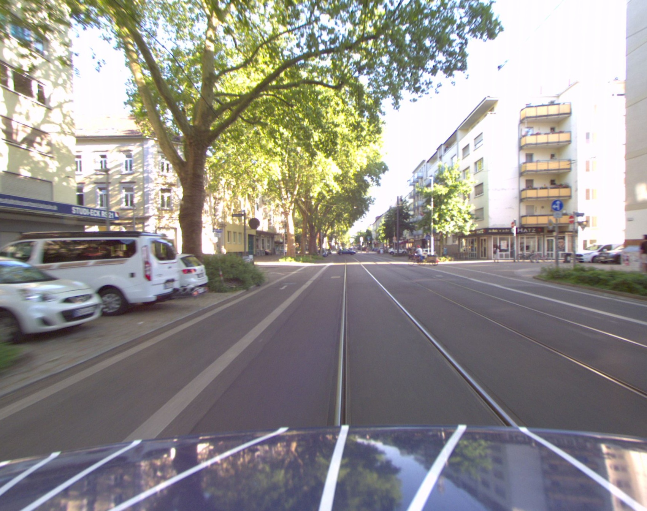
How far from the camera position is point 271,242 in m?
77.9

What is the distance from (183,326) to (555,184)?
39.3m

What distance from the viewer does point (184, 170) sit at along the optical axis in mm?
14621

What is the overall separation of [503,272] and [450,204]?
15.3 meters

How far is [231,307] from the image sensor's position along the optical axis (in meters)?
10.9

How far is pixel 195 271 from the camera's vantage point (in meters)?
11.7

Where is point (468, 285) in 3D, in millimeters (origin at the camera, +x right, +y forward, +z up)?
(6027, 13893, -1260)

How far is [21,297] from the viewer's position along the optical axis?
6.25 meters

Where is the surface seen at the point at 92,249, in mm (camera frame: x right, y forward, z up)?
(-5503, 8730, 136)

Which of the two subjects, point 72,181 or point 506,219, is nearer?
point 72,181

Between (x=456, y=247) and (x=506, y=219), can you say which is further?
(x=456, y=247)

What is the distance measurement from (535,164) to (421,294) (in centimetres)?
3035

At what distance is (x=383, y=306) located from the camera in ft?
31.3

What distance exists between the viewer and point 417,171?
70671 mm

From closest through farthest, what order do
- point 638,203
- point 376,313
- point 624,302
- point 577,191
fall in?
point 376,313 < point 624,302 < point 638,203 < point 577,191

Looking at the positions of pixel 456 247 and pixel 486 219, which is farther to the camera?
pixel 456 247

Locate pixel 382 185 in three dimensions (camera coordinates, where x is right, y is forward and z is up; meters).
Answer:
(9.25, 51.47, 10.48)

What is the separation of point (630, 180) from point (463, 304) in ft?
50.5

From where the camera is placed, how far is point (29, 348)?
21.5 feet

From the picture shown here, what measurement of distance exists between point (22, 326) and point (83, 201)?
38.1m

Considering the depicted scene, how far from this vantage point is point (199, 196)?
1459 cm

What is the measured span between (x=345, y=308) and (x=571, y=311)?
5788 mm

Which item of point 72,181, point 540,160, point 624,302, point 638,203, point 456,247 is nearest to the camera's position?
point 624,302
